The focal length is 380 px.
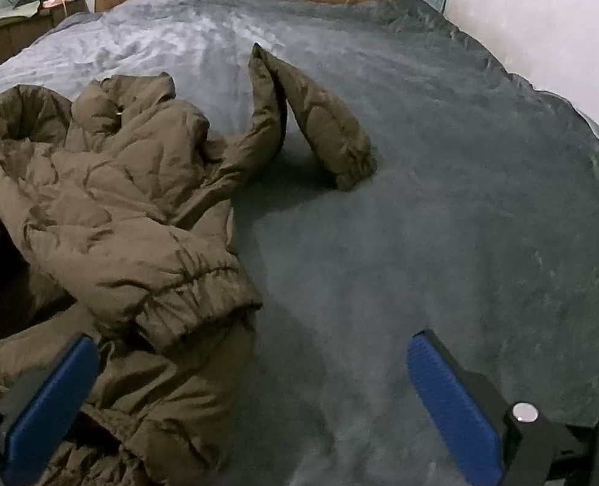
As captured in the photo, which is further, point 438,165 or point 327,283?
point 438,165

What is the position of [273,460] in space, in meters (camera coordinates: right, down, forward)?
(-0.014, 0.152, 0.231)

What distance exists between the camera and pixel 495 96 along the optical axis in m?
0.843

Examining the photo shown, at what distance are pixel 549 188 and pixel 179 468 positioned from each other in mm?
663

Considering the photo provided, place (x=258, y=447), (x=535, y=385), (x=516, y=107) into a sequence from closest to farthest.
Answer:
1. (x=258, y=447)
2. (x=535, y=385)
3. (x=516, y=107)

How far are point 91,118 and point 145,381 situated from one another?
464 mm

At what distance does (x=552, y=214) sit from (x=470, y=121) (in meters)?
0.301

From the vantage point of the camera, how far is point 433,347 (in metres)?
0.105

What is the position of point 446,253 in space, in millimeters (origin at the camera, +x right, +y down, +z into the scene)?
(169, 14, 409)

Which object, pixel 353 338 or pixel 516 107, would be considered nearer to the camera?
pixel 353 338

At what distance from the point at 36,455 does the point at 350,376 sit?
0.256 metres

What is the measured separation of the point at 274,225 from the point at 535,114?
793mm

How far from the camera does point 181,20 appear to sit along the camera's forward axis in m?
1.241

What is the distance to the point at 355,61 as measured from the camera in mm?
934

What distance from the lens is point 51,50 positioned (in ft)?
3.173

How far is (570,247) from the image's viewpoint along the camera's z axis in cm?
43.7

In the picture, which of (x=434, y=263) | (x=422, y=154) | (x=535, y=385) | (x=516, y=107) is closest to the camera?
(x=535, y=385)

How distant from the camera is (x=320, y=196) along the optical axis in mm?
469

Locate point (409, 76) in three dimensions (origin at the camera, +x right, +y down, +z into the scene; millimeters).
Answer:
(297, -425, 882)

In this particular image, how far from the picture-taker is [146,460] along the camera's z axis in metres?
0.145

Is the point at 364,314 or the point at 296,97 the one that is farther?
the point at 296,97

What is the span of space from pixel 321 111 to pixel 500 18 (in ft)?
3.722

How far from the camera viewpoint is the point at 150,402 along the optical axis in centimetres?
17.4
